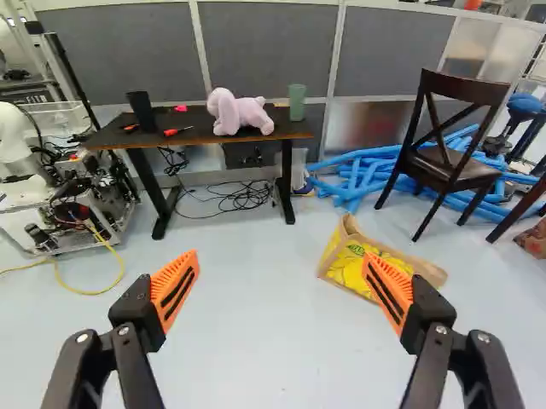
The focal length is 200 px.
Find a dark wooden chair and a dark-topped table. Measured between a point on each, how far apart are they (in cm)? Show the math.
Dark wooden chair: at (457, 166), depth ≈ 100.3 cm
Dark-topped table: at (290, 131), depth ≈ 103.4 cm
Offset in the image plane ≈ 85.2 cm
Depth offset = 103.4 − 100.3 = 3.1 cm
Total distance = √(offset in the image plane² + depth offset²) = √(85.2² + 3.1²) = 85.3 cm
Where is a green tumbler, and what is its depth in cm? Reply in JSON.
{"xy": [298, 100], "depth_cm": 107.4}
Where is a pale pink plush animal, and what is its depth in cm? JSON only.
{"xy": [242, 113], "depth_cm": 93.3}
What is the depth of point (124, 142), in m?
0.915
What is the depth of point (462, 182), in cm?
111.8
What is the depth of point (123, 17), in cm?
105.9
